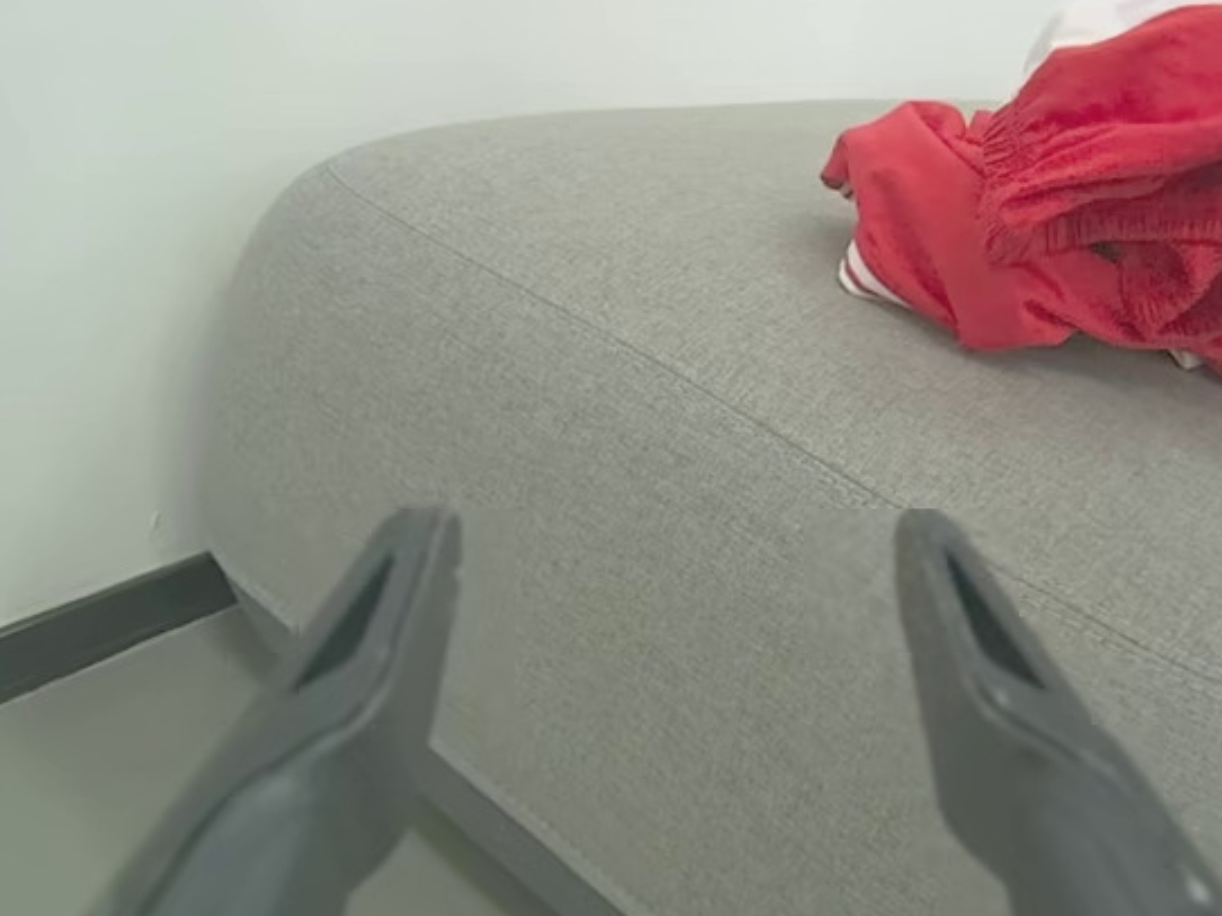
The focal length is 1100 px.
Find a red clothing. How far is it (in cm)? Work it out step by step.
Pixel: (1103, 214)
Opposite edges: (1119, 346), (1168, 12)
Size in pixels = √((1168 − 1119)² + (346 − 12)²) = 338 px
Actual size ≈ 12.0 cm
Depth = focal length × actual size / size in pixels = 1100 × 12.0 / 338 = 39.1 cm
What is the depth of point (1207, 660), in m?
0.347
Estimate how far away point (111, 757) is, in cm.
60.1
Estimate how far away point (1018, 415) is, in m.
0.411
